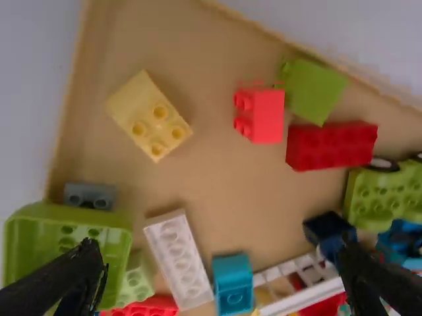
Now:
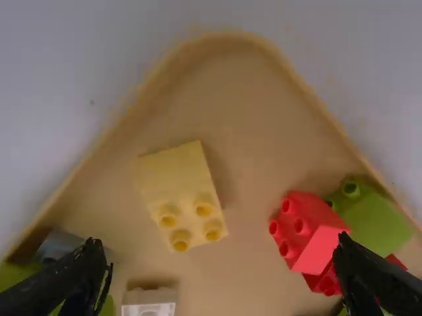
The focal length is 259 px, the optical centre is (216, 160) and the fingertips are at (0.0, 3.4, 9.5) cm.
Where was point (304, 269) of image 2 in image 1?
[264, 139]
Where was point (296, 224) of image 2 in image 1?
[242, 106]
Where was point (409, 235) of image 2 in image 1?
[341, 83]
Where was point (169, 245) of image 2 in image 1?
[148, 153]
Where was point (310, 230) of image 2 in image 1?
[251, 102]
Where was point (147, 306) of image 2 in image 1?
[164, 223]
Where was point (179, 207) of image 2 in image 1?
[142, 118]
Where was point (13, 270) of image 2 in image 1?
[54, 207]
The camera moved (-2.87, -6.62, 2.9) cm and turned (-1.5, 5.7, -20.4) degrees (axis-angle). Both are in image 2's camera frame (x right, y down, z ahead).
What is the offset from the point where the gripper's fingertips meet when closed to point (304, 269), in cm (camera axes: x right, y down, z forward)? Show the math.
In image 1: (264, 139)
Lens distortion: small
Without the rotation = (264, 139) rotated by (1.5, -5.7, 20.4) degrees = (244, 146)
Shift in y = 146 − 269 = -123 px
Pixels from centre = 146 − 160 = -14 px
Depth = (focal length × move down − pixels from centre × move ahead) / shift = (259 × (-6.62) − (-14) × 2.9) / (-123) = (-1714.58 − (-40.6)) / (-123) = -1673.98 / (-123) = 13.6 cm
Right of the camera = (x − centre x) × depth / focal length = (304 − 216) × 13.6 / 259 = 4.6 cm
Down from the camera = (y − centre y) × depth / focal length = (269 − 160) × 13.6 / 259 = 5.7 cm
From the fingertips = (right, down, depth) − fingertips = (4.6, 5.7, 13.6) − (0.0, 3.4, 9.5) = (4.6, 2.3, 4.1) cm
Would closing now pinch that exact spot? no
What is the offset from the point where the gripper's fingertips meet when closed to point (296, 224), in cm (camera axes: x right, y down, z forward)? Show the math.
In image 1: (242, 106)
Lens distortion: small
Without the rotation = (242, 106) rotated by (1.5, -5.7, 20.4) degrees = (235, 107)
Shift in y = 107 − 224 = -117 px
Pixels from centre = 107 − 160 = -53 px
Depth = (focal length × move down − pixels from centre × move ahead) / shift = (259 × (-6.62) − (-53) × 2.9) / (-117) = (-1714.58 − (-153.7)) / (-117) = -1560.88 / (-117) = 13.3 cm
Right of the camera = (x − centre x) × depth / focal length = (296 − 216) × 13.3 / 259 = 4.1 cm
Down from the camera = (y − centre y) × depth / focal length = (224 − 160) × 13.3 / 259 = 3.3 cm
From the fingertips = (right, down, depth) − fingertips = (4.1, 3.3, 13.3) − (0.0, 3.4, 9.5) = (4.1, -0.1, 3.8) cm
Would closing now pinch that exact spot? no
